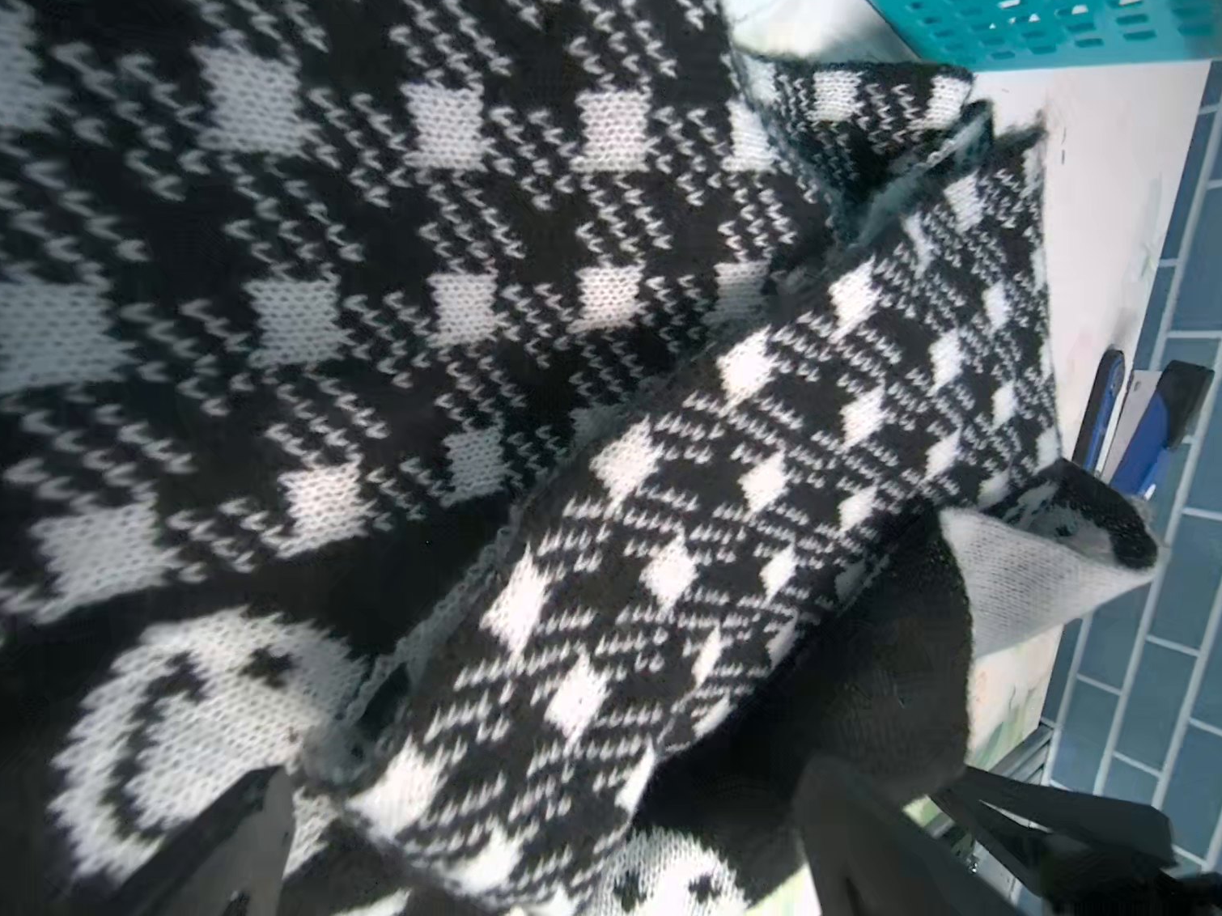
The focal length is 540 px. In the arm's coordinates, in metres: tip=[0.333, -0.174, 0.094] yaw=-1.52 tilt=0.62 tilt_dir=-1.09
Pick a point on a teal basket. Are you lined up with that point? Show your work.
Teal basket: pixel (985, 7)
Spot straight below the gripper: (467, 675)
Error right in the picture ~ 0.203 m
Error up in the picture ~ 0.172 m
Picture right, in the arm's axes = (cos(yaw), sin(yaw)) = (cos(-1.52), sin(-1.52)) = (0.051, -0.999)
Picture up, in the arm's axes = (-sin(yaw), cos(yaw)) = (0.999, 0.051)
Move = error right * picture right + error up * picture up = 0.203 * (0.051, -0.999) + 0.172 * (0.999, 0.051) = (0.182, -0.194) m
New position = tip + move = (0.333, -0.174) + (0.182, -0.194) = (0.515, -0.368) m
Distance to move = sqrt(0.182**2 + (-0.194)**2) = 0.266 m
Lined up (within 0.02 m)? 0.266 >= 0.02, so no
